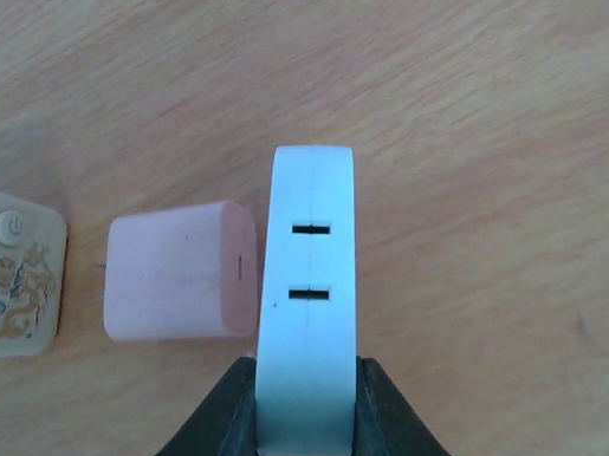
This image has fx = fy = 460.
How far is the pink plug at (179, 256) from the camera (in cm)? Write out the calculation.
Real size ≈ 4.0 cm
Opposite edges: (178, 208), (182, 338)
Size in pixels = √((182 − 178)² + (338 − 208)²) = 130 px
Distance from the camera = focal length × real size ÷ size in pixels = 460 × 4.0 ÷ 130 = 14.2 cm
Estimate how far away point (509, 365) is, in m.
0.131
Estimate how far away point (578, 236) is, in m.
0.133
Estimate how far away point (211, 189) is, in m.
0.175
